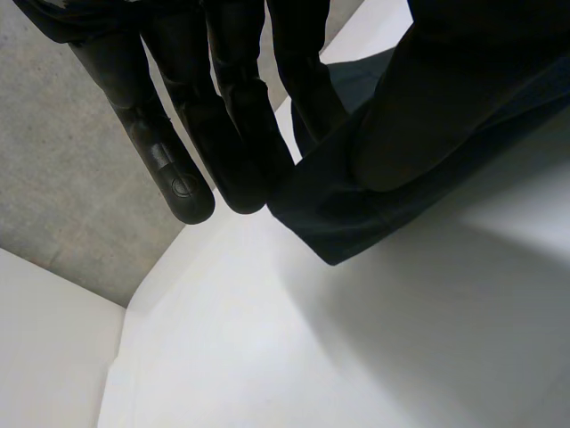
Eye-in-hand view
* **d_depth(the spot at pixel (x=111, y=319), the spot at pixel (x=494, y=212)):** 39.8 centimetres.
* **distance between the spot at pixel (x=56, y=296) and the spot at pixel (x=494, y=212):** 59.8 centimetres.
* **further back: the spot at pixel (x=55, y=94) or the spot at pixel (x=77, y=269):** The spot at pixel (x=77, y=269).
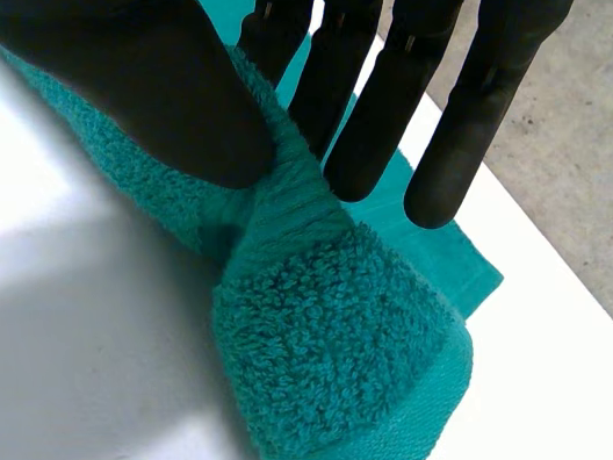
* **d_depth(the spot at pixel (x=536, y=440), the spot at pixel (x=138, y=431)):** 14.7 centimetres.
* **distance between the spot at pixel (x=446, y=62) and the spot at pixel (x=1, y=274):** 64.0 centimetres.
* **further back: the spot at pixel (x=446, y=62) or the spot at pixel (x=47, y=149):** The spot at pixel (x=446, y=62).
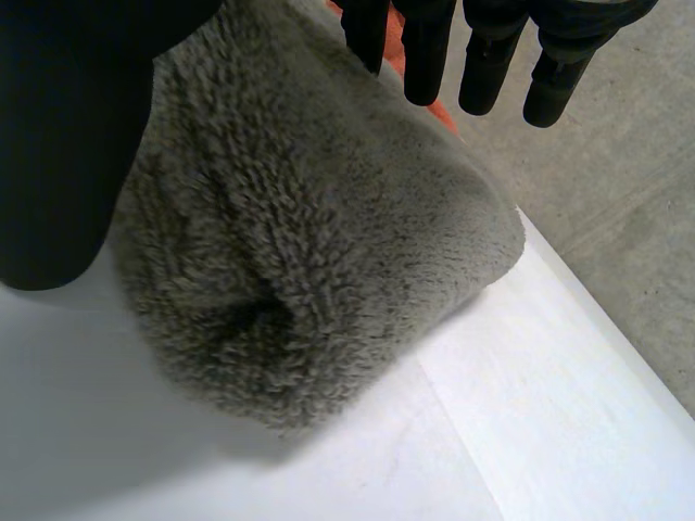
* **d_depth(the spot at pixel (x=429, y=435), the spot at pixel (x=339, y=470)):** 3.1 centimetres.
* **distance between the spot at pixel (x=601, y=228) and the spot at pixel (x=429, y=435):** 59.0 centimetres.
* **further back: the spot at pixel (x=545, y=328) or the spot at pixel (x=547, y=189):** The spot at pixel (x=547, y=189).
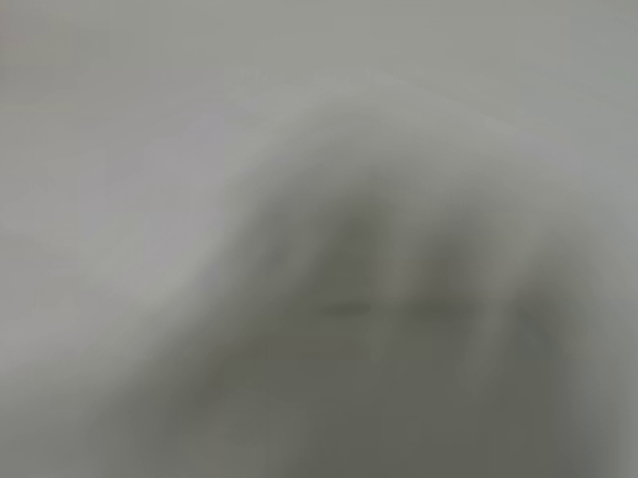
* **d_depth(the spot at pixel (x=209, y=21), the spot at pixel (x=37, y=401)):** 16.4 centimetres.
* **distance between the spot at pixel (x=209, y=21) and the spot at pixel (x=92, y=149):** 10.8 centimetres.
* **further back: the spot at pixel (x=92, y=149) or the spot at pixel (x=204, y=415):** The spot at pixel (x=92, y=149).
